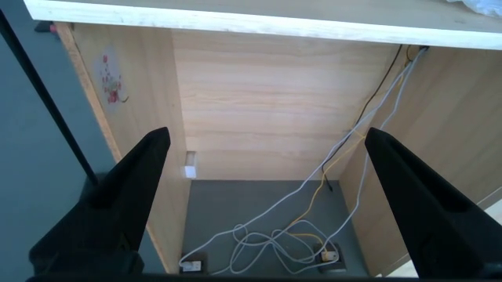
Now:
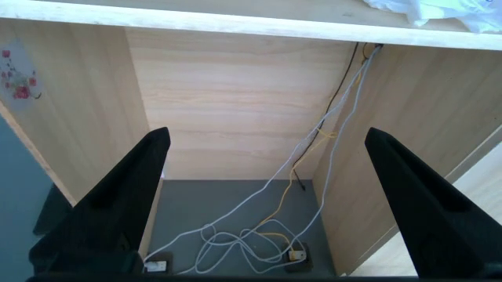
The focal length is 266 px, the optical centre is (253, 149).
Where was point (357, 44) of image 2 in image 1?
[400, 46]
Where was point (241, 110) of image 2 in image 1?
[277, 111]
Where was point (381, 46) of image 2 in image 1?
[427, 48]
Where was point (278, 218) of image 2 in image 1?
[309, 218]
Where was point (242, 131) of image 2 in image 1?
[276, 132]
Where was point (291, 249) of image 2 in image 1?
[324, 250]
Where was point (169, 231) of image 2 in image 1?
[201, 232]
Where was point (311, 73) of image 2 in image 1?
[350, 74]
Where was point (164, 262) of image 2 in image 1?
[199, 262]
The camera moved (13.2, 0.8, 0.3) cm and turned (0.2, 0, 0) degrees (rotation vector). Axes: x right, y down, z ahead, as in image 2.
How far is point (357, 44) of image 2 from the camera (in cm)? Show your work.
Same point in image 1: (400, 46)
Lens distortion: small
With the camera's turn undone = (400, 46) rotated by (-0.2, 0, 0) degrees = (400, 47)
Disparity in x = 400 - 357 = 43 px
Pixels from centre = 400 - 253 = 147 px
Depth = (focal length * move right - pixels from centre * move ahead) / disparity = (266 * 13.2 - 147 * 0.3) / 43 = (3511.2 - 44.1) / 43 = 3467.1 / 43 = 80.6 cm
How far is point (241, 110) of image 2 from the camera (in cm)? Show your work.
Same point in image 1: (277, 111)
Lens distortion: small
With the camera's turn undone = (277, 111) rotated by (-0.2, 0, 0) degrees = (277, 112)
Disparity in x = 277 - 241 = 36 px
Pixels from centre = 277 - 253 = 24 px
Depth = (focal length * move right - pixels from centre * move ahead) / disparity = (266 * 13.2 - 24 * 0.3) / 36 = (3511.2 - 7.2) / 36 = 3504 / 36 = 97.3 cm
